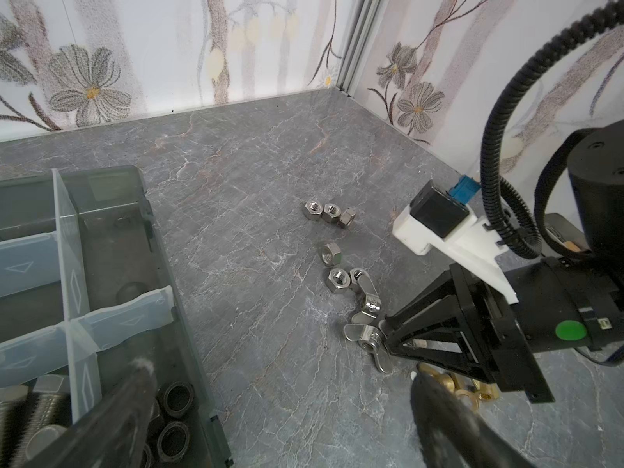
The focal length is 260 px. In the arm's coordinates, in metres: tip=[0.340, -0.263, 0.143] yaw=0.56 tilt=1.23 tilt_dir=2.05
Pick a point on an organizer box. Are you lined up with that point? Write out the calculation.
Organizer box: at (126, 242)
Where the gripper would land if lowered straight down: (241, 434)
Offset right in the image ≈ -0.129 m
Offset up in the image ≈ 0.141 m
Image right, in the arm's axes = (cos(yaw), sin(yaw)) = (cos(0.56), sin(0.56)) = (0.847, 0.531)
Image up, in the arm's axes = (-sin(yaw), cos(yaw)) = (-0.531, 0.847)
Move = offset right × image right + offset up × image up = -0.129 × (0.847, 0.531) + 0.141 × (-0.531, 0.847) = (-0.184, 0.051) m
New position = tip + move = (0.340, -0.263) + (-0.184, 0.051) = (0.156, -0.212) m
Distance to move = √((-0.184)² + 0.051²) = 0.191 m
Lined up (within 0.02 m)? 0.191 ≥ 0.02, so no
